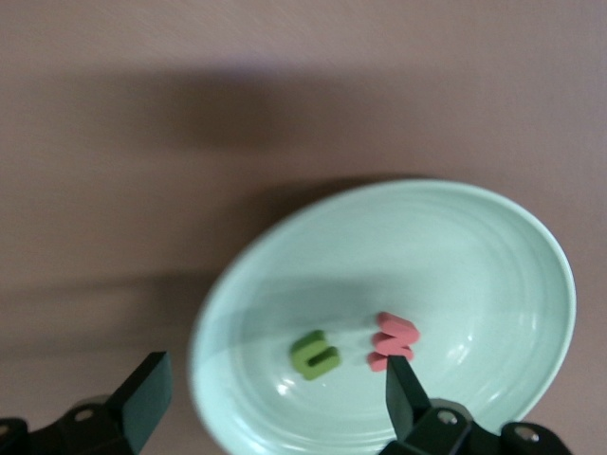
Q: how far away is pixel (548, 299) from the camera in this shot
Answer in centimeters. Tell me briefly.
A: From where the picture was taken, pixel (548, 299) is about 19.0 cm away.
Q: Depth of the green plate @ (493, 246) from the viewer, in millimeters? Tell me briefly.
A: From where the picture was taken, the green plate @ (493, 246) is about 185 mm away.
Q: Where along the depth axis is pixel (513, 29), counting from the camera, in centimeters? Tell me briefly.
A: The depth of pixel (513, 29) is 15.4 cm.
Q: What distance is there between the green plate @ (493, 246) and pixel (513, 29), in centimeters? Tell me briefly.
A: Between the green plate @ (493, 246) and pixel (513, 29), the distance is 9.9 cm.
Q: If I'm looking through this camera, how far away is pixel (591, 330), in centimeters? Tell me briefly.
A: The camera sees pixel (591, 330) at a depth of 23.0 cm.
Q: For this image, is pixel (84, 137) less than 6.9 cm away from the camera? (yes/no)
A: no
